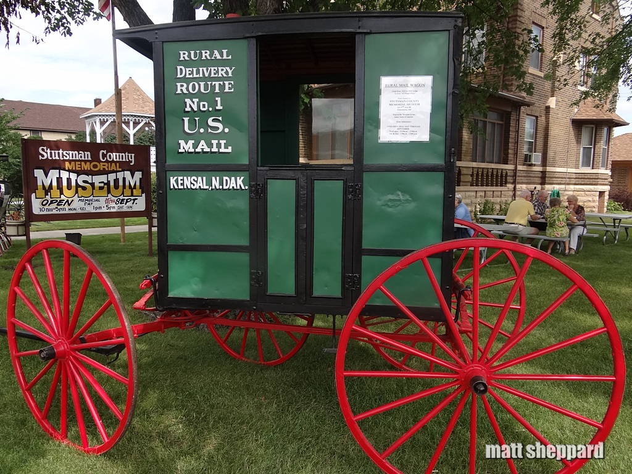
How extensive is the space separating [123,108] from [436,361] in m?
28.5

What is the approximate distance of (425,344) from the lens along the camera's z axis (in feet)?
14.4

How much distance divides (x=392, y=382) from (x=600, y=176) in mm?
20907

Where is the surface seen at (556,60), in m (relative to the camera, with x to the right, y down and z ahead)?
(5.25, -3.85, 9.45)

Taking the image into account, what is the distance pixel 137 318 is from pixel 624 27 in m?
9.46

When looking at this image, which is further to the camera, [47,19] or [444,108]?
[47,19]

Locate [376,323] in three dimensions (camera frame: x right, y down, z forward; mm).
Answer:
(536, 759, 3816)

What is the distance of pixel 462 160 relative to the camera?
13359mm

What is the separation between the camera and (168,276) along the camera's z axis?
283 cm

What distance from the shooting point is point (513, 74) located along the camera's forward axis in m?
6.72

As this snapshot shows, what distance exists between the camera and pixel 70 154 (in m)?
6.96

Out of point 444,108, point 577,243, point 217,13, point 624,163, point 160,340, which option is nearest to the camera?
point 444,108

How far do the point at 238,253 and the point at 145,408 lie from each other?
1.42 m

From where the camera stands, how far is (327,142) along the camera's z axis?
448 cm

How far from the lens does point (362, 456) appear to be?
8.75ft

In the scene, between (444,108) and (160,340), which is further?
(160,340)

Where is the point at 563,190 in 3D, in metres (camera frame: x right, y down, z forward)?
(10.54, -1.98, 18.41)

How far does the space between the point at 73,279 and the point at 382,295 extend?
5930 mm

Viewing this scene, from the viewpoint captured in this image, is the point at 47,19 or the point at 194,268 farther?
the point at 47,19

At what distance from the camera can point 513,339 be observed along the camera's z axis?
7.27ft

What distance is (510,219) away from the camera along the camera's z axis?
9.13 metres

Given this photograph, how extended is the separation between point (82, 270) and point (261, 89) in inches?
208

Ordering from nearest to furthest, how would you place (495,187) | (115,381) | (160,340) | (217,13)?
(115,381)
(160,340)
(217,13)
(495,187)
